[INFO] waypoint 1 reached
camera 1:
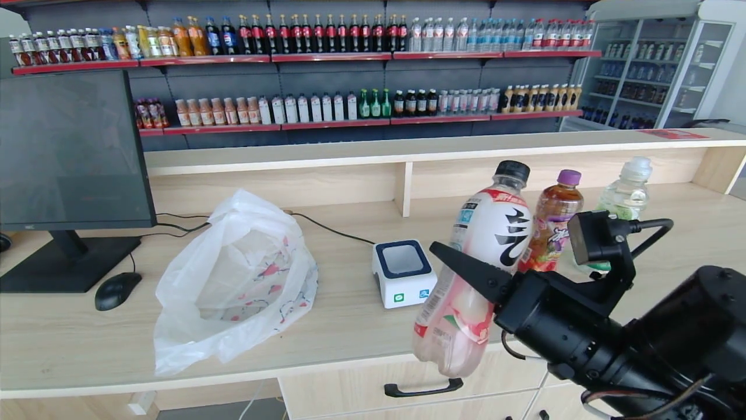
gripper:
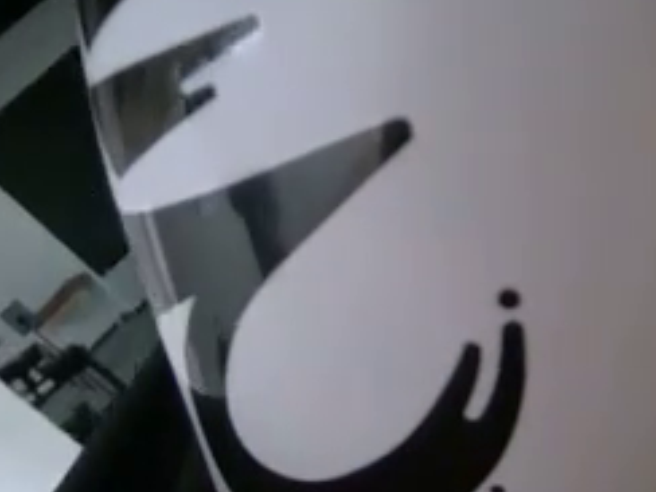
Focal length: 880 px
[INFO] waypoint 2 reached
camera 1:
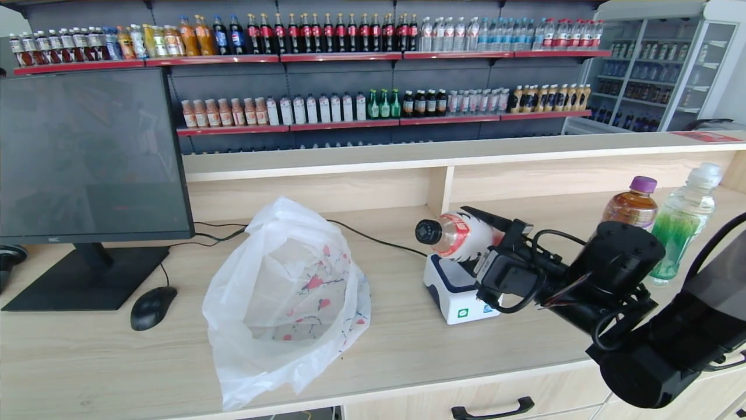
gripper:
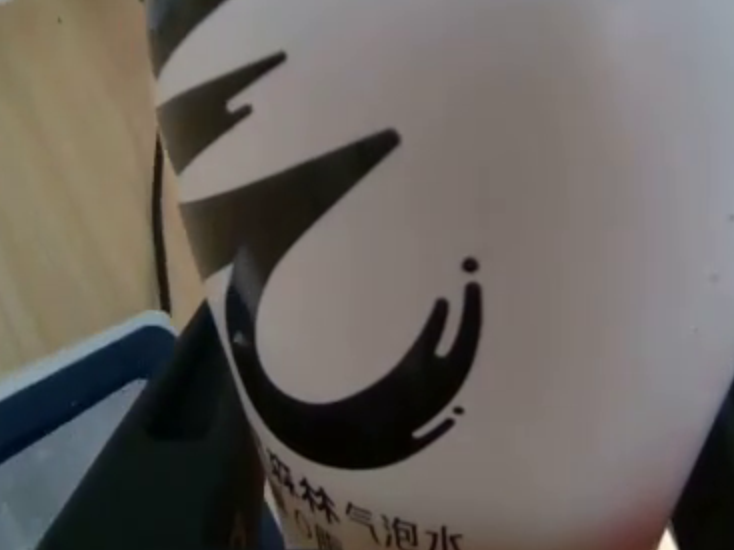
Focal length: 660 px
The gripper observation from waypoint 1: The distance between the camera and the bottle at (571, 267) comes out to 5.7 cm.
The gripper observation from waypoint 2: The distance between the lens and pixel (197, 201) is 6.9 cm.
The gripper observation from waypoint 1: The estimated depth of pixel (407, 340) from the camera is 6.2 cm.
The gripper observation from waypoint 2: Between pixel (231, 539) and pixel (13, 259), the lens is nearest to pixel (231, 539).
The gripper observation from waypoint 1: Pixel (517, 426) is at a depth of 6.2 cm.
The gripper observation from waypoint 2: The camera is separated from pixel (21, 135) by 27.1 cm.
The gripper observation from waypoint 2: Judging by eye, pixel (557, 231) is 5.6 cm from the camera.
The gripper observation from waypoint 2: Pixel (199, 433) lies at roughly 8.3 cm from the camera.
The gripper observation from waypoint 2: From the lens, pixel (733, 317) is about 6.4 cm away.
